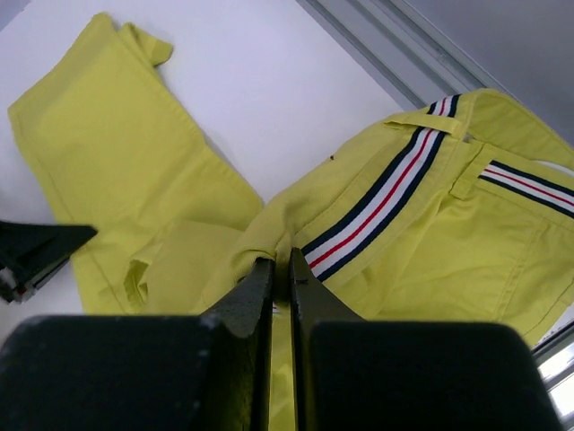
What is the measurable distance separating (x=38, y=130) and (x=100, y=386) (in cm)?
52.6

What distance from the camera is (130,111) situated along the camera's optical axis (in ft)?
1.36

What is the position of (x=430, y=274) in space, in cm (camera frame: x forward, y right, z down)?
(30.5, 12.4, 5.1)

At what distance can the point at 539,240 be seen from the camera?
11.51 inches

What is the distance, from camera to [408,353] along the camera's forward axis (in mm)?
32

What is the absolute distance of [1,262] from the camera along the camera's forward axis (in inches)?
12.42

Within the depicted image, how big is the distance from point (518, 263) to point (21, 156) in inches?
22.37

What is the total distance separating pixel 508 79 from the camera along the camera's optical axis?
34.4 centimetres

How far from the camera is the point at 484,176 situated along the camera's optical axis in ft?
1.01

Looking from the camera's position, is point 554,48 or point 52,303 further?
point 52,303

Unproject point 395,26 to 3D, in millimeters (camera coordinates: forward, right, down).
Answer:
(378, 117, -204)

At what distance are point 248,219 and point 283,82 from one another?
152mm

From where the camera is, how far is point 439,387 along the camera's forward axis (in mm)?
30

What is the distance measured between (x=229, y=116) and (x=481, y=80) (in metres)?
0.27

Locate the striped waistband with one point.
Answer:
(386,203)

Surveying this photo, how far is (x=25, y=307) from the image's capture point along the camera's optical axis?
16.36 inches
